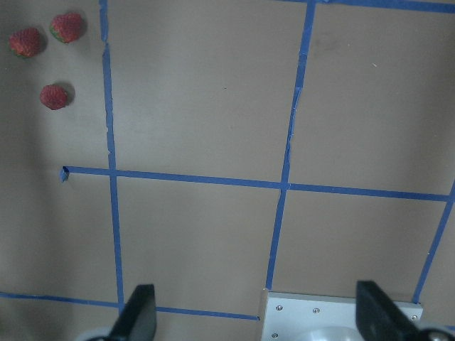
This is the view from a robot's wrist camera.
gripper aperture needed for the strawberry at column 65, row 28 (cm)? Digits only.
3.4

